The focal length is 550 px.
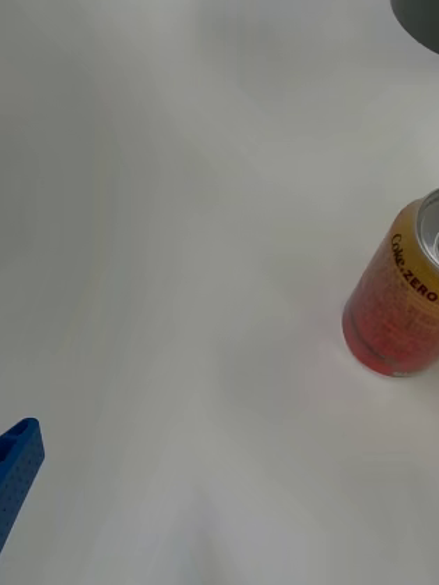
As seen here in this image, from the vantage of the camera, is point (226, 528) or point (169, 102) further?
point (169, 102)

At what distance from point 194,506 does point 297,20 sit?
420 millimetres

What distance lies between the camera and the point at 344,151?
1.379 feet

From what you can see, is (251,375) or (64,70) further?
(64,70)

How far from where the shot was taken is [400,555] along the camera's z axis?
11.50 inches

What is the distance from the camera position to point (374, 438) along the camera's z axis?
32.0 cm

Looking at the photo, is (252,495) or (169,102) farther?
(169,102)

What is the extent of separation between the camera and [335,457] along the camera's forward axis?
31.4 cm

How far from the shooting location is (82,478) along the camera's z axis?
30.1 centimetres

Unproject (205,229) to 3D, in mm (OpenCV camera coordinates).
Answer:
(-9, -44, 380)

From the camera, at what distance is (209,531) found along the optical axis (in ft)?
0.965

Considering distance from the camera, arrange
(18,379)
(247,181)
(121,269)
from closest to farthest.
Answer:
(18,379)
(121,269)
(247,181)

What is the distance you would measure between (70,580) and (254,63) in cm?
39.7

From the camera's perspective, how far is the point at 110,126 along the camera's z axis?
41.1cm

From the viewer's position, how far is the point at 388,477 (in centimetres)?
31.0

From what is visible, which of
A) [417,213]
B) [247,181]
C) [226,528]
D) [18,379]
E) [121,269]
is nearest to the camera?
[417,213]

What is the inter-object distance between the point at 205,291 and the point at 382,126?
0.210 m

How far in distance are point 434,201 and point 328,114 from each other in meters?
0.213

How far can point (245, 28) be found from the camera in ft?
1.568

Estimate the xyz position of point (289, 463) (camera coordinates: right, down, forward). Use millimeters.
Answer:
(40, 96, 312)

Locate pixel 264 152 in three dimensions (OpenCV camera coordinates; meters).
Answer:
(0.034, -0.107, 0.415)

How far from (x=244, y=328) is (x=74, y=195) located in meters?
0.150
